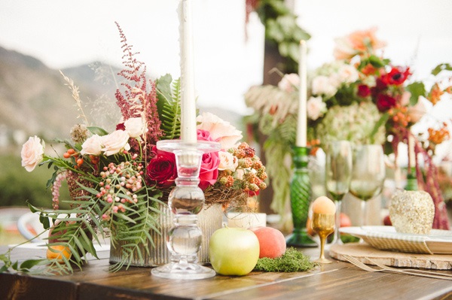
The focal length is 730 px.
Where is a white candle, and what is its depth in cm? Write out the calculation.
Location: (302, 98)
Endpoints: (301, 146), (303, 40)
Apparent span = √((303 - 301)² + (146 - 40)²) = 106 px
Real span ≈ 22.6 cm
Depth = focal length · real span / apparent span = 730 · 22.6 / 106 = 155.6 cm
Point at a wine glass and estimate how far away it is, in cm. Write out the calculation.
Location: (338, 176)
Endpoints: (337, 243), (339, 140)
Apparent span = √((339 - 337)² + (243 - 140)²) = 103 px
Real span ≈ 21.8 cm
Depth = focal length · real span / apparent span = 730 · 21.8 / 103 = 154.5 cm
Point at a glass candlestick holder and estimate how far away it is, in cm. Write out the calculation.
Location: (185, 212)
Endpoints: (182, 278), (188, 143)
Apparent span = √((188 - 182)² + (278 - 143)²) = 135 px
Real span ≈ 20.4 cm
Depth = focal length · real span / apparent span = 730 · 20.4 / 135 = 110.3 cm
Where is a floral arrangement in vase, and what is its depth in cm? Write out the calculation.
Location: (355, 110)
Endpoints: (246, 103), (447, 124)
Apparent span = √((447 - 246)² + (124 - 103)²) = 202 px
Real span ≈ 48.3 cm
Depth = focal length · real span / apparent span = 730 · 48.3 / 202 = 174.5 cm
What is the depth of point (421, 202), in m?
1.329
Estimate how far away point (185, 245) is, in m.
1.096
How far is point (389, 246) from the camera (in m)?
1.323
